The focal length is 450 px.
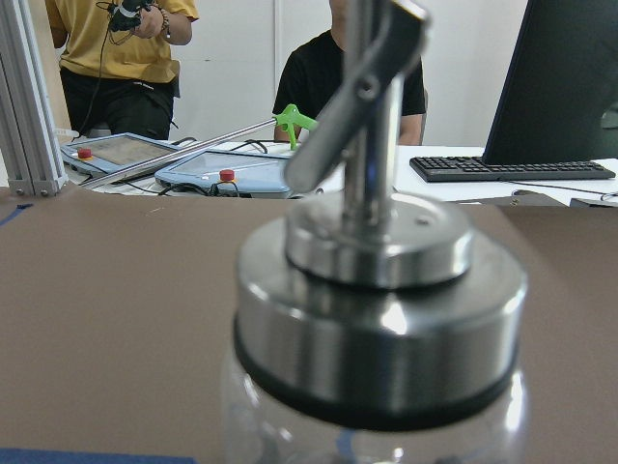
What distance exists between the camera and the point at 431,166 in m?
1.022

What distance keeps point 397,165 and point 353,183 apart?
36.65 inches

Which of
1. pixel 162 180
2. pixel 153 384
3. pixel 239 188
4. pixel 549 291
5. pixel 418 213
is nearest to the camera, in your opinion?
pixel 418 213

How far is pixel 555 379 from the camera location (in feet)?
1.018

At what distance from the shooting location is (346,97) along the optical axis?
0.165m

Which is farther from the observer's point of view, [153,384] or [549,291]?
[549,291]

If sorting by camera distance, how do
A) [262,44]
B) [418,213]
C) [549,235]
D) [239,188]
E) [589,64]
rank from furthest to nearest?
[262,44]
[239,188]
[589,64]
[549,235]
[418,213]

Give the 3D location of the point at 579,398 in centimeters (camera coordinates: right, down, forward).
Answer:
(17.8, 11.1, 29.4)

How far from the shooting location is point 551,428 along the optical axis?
27.2 centimetres

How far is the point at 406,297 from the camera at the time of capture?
0.177 meters

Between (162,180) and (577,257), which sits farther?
(162,180)

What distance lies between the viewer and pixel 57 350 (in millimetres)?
329

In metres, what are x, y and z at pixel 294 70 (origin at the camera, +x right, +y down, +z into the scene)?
(-0.052, -0.518, 1.443)

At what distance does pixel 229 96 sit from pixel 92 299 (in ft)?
7.072

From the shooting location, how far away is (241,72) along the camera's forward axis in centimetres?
233.6

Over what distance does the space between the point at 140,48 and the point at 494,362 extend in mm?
1656

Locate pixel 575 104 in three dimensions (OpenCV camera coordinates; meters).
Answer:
(0.375, -0.177, 0.629)

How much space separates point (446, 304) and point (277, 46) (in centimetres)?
232.0

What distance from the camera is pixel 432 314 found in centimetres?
17.3

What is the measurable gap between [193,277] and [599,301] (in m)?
0.371

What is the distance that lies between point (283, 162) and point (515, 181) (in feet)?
1.692

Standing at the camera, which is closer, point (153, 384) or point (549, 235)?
point (153, 384)

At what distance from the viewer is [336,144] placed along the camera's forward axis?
0.559 ft
